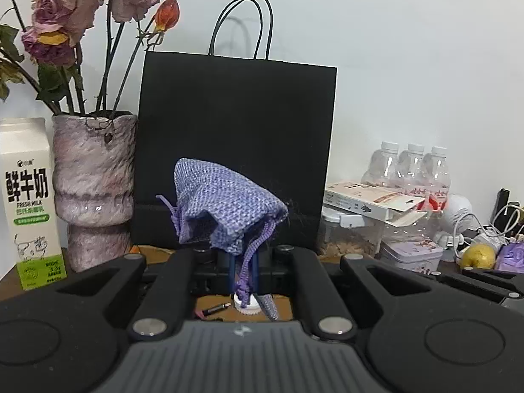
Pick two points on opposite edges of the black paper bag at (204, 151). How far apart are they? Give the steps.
True span ≈ 24.8 cm
Opposite edges: (136, 147), (328, 161)
Span in pixels = sqrt((328 - 136)^2 + (161 - 147)^2) = 193 px
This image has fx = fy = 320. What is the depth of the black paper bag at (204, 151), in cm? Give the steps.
Distance = focal length * true span / span in pixels = 320 * 24.8 / 193 = 41.1 cm
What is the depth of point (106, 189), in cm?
38.1
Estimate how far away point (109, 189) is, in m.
0.383
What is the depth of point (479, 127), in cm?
56.2
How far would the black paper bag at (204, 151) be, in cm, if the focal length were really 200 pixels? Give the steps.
Distance = focal length * true span / span in pixels = 200 * 24.8 / 193 = 25.7 cm
